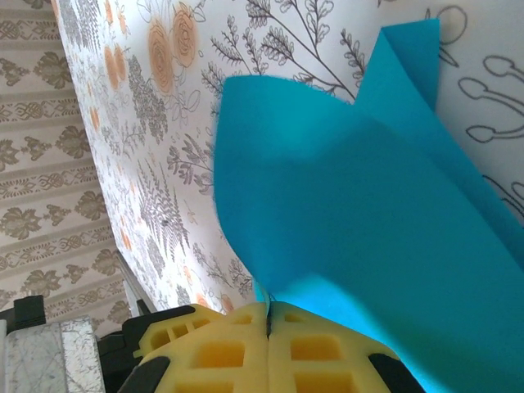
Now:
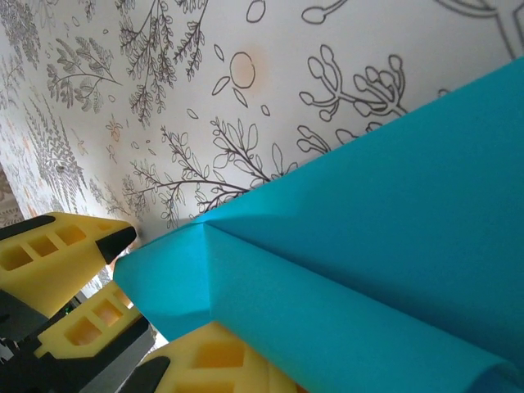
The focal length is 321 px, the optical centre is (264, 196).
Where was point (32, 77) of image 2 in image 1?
[152, 147]
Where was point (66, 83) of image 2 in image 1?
[187, 167]
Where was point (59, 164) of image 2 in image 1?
[163, 217]
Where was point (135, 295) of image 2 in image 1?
hidden
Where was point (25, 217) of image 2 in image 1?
[116, 237]
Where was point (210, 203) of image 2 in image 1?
hidden
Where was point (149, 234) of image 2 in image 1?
hidden
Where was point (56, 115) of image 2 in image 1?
[170, 183]
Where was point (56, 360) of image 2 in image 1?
out of view
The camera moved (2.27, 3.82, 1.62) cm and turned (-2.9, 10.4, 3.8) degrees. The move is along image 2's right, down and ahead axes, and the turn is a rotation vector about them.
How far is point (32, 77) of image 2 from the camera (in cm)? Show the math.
In image 1: (152, 147)
Lens distortion: small
Corrected for the turn = (152, 147) rotated by (2.9, -10.4, -3.8) degrees = (76, 135)
Disparity in y = 135 - 77 = 58 px
Pixels from centre = 135 - 196 = -61 px
Depth = (focal length × move down - pixels from centre × move ahead) / disparity = (321 × 3.82 - (-61) × 1.62) / 58 = (1226.22 - (-98.82)) / 58 = 1325.04 / 58 = 22.8 cm
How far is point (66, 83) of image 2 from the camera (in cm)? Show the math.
In image 1: (187, 167)
Lens distortion: small
Corrected for the turn = (187, 167) rotated by (2.9, -10.4, -3.8) degrees = (119, 156)
Disparity in y = 156 - 83 = 73 px
Pixels from centre = 156 - 196 = -40 px
Depth = (focal length × move down - pixels from centre × move ahead) / disparity = (321 × 3.82 - (-40) × 1.62) / 73 = (1226.22 - (-64.8)) / 73 = 1291.02 / 73 = 17.7 cm
